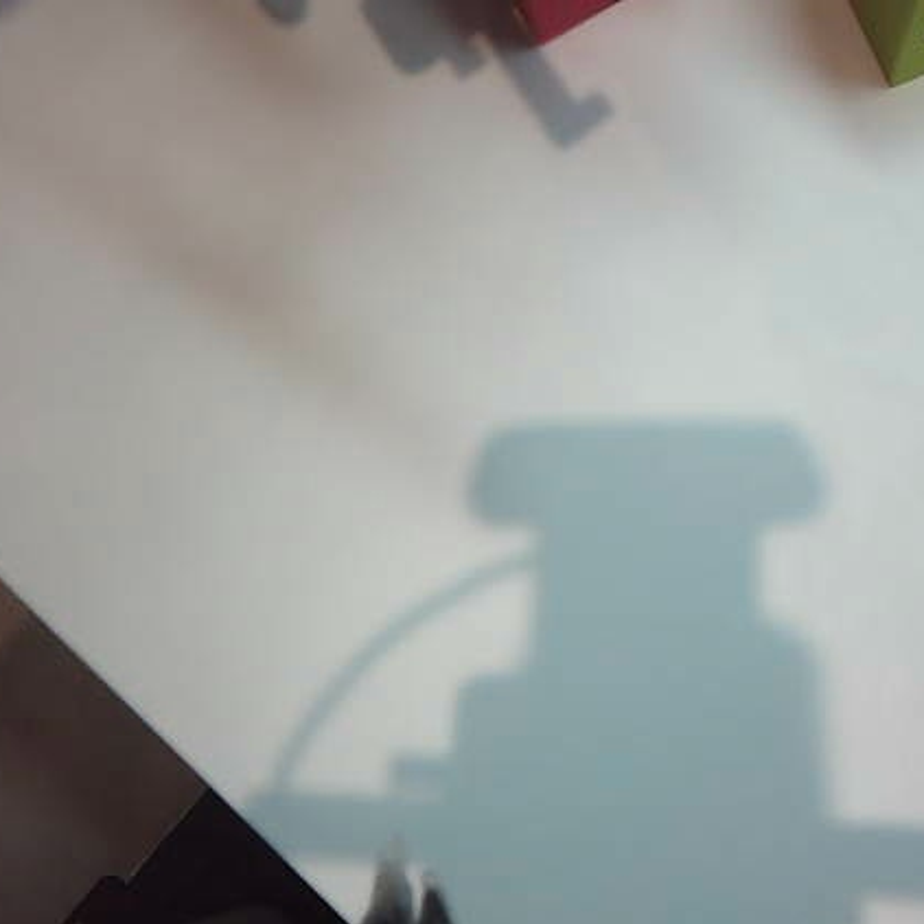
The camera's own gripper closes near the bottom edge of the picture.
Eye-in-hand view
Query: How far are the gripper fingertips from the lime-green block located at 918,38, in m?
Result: 0.238 metres
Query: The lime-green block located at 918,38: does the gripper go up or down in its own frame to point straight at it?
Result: up
